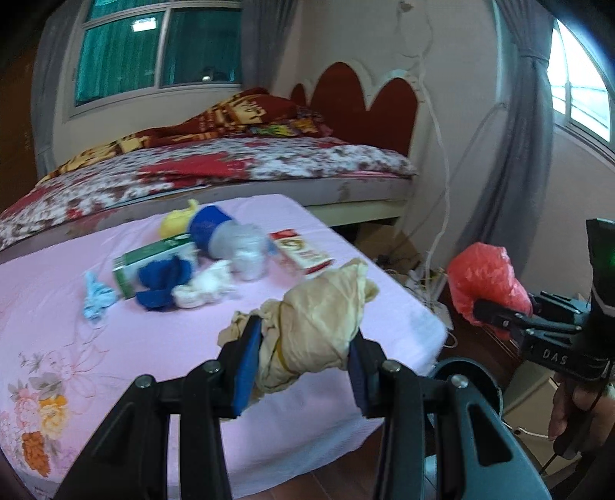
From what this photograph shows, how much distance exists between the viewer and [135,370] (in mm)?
193

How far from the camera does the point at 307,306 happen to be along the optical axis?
11.4 centimetres

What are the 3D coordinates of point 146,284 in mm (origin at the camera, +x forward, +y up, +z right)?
(254, -27, -197)

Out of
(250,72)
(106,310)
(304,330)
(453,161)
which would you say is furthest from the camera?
(250,72)

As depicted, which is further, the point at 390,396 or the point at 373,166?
the point at 373,166

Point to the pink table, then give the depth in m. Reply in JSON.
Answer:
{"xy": [115, 346], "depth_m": 0.209}

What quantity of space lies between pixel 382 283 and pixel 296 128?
129.4 cm

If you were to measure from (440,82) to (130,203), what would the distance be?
1.301 meters

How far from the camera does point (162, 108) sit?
1333 millimetres

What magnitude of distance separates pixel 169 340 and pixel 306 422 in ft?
0.582

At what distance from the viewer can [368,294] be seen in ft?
0.398

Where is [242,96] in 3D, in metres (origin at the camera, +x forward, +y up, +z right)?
(1.377, 1.218, -0.429)

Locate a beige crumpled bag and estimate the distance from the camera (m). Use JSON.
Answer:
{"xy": [321, 320], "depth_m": 0.108}

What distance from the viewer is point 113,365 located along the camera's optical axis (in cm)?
18.9

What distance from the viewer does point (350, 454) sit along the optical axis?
45.5 centimetres

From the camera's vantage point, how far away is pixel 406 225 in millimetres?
1141

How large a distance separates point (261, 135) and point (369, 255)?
937 millimetres

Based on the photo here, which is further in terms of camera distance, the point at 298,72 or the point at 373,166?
the point at 298,72

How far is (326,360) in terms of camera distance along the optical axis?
0.102 meters
